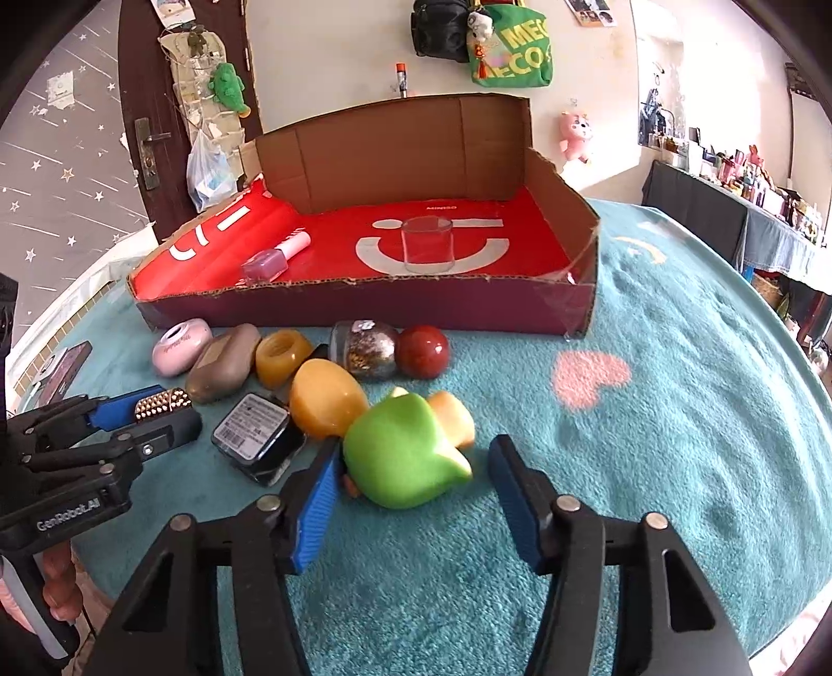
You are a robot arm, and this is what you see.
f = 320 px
1. check: width of the dark red ball < 55 millimetres?
Yes.
2. The green toy @ (400, 456) is how far from the dark red ball @ (423, 350), in millimetres?
Roughly 61 millimetres.
3. Which sits further from the lens, the pink case @ (177, 350) or the green toy @ (400, 456)?
The pink case.
